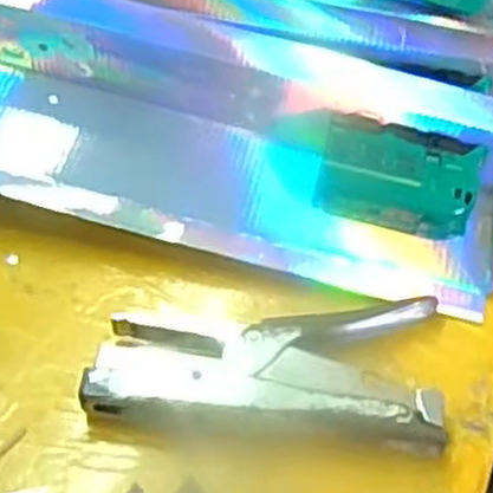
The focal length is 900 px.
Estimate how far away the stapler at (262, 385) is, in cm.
47.5
